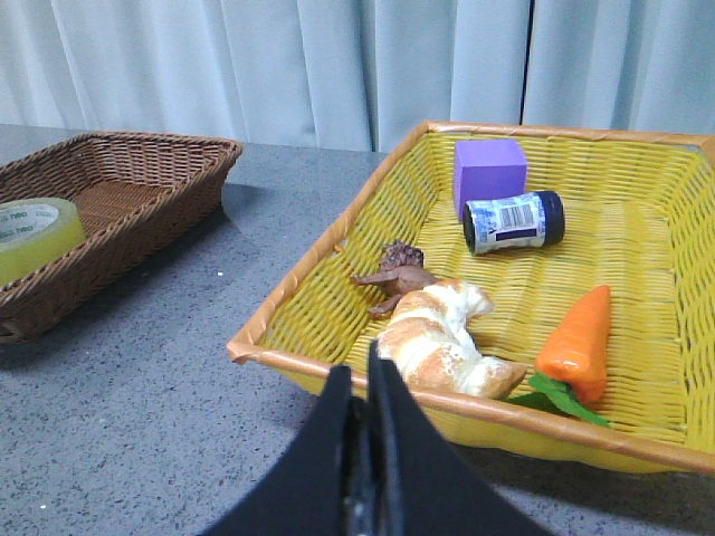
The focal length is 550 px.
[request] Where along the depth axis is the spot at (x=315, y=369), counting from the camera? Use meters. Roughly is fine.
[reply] That's 0.29 meters.
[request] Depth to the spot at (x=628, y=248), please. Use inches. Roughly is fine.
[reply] Roughly 19 inches from the viewpoint.
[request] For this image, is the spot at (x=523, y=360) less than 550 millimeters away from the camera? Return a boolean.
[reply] true
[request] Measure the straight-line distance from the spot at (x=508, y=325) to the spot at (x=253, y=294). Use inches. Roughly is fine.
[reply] My estimate is 8 inches.
